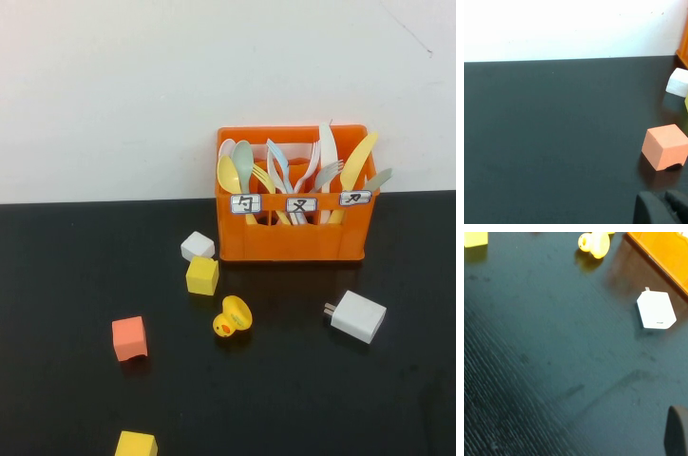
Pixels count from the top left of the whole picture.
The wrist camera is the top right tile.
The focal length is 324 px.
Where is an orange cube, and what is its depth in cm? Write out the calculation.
Position in the image: (666, 146)
Edges: (661, 126), (671, 165)
Size in the image = √((671 − 661)² + (165 − 126)²) = 40 px
Real size ≈ 4.9 cm
Distance = focal length × real size / size in the image = 324 × 4.9 / 40 = 39.7 cm
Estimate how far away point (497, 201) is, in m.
0.36
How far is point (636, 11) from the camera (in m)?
0.60
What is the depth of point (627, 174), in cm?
39.3
